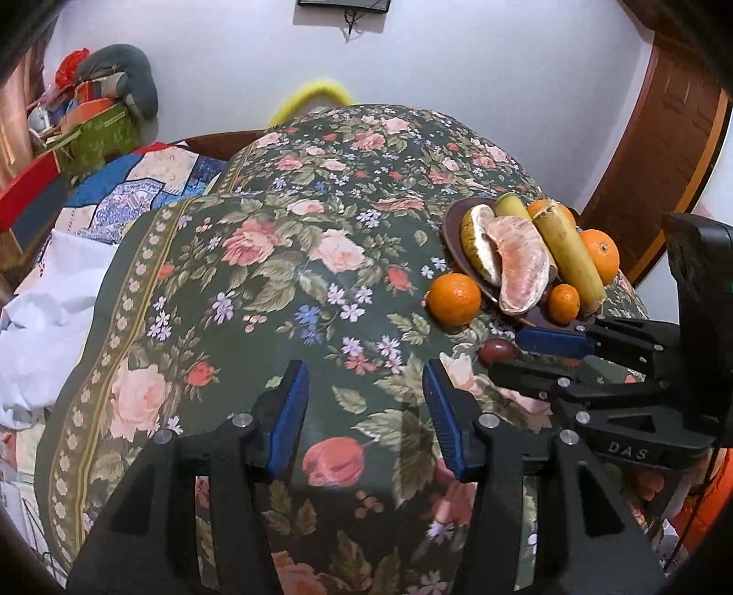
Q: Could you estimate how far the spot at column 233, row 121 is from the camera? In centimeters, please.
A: That's 110cm.
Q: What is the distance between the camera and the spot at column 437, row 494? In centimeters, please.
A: Around 11cm.
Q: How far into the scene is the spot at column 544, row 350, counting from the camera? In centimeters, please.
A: Roughly 16cm from the viewpoint.
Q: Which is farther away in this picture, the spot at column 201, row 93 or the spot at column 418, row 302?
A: the spot at column 201, row 93
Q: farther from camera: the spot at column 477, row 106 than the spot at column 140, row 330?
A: Yes.
